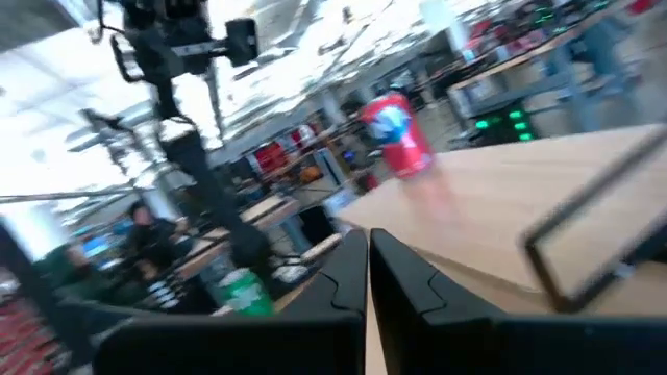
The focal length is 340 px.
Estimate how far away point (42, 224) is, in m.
3.875
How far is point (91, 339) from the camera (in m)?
0.656
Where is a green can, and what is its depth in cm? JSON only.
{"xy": [248, 301], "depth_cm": 58.9}
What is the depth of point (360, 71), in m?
4.879
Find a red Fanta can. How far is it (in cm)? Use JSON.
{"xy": [388, 115], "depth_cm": 47.5}
